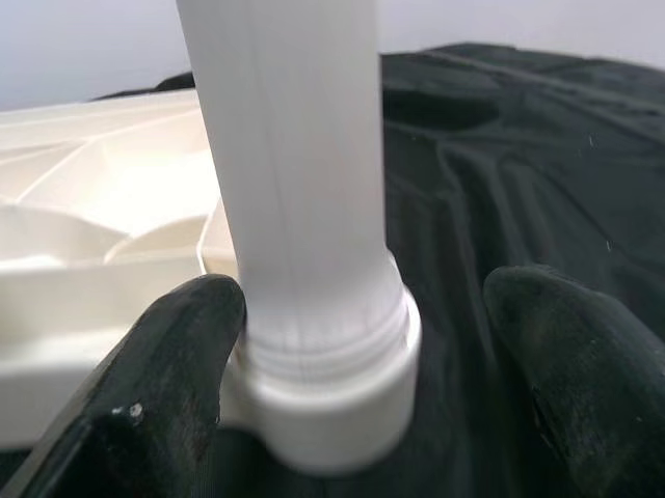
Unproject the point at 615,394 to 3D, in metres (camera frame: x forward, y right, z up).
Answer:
(0.061, 0.041, -0.022)

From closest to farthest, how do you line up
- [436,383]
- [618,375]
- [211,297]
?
[618,375] < [211,297] < [436,383]

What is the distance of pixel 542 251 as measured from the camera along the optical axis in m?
0.180

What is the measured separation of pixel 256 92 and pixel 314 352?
57 millimetres

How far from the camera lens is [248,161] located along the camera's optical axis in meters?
0.077

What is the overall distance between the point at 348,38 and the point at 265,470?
0.360 ft

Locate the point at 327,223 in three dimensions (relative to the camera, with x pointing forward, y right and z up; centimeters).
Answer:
(8.3, -0.1, 0.4)

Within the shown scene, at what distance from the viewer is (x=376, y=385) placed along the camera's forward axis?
0.325 ft

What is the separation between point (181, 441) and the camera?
0.064m

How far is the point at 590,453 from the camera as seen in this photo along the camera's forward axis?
6.4cm

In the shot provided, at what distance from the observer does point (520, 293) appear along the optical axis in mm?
88

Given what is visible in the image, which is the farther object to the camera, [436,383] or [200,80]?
[436,383]

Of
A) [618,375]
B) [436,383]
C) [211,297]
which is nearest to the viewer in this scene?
[618,375]

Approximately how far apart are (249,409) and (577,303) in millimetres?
77

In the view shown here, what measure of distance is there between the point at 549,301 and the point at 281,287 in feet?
0.177

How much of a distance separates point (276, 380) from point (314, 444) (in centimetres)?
2.0

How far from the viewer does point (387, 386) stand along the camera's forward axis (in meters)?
0.100

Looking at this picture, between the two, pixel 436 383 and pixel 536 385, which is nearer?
pixel 536 385

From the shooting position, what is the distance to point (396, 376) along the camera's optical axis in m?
0.101

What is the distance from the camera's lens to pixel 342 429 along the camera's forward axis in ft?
0.328

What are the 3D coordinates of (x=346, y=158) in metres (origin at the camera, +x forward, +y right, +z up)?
(0.078, 0.002, 0.016)

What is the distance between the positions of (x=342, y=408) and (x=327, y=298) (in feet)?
0.084

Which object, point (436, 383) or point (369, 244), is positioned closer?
point (369, 244)
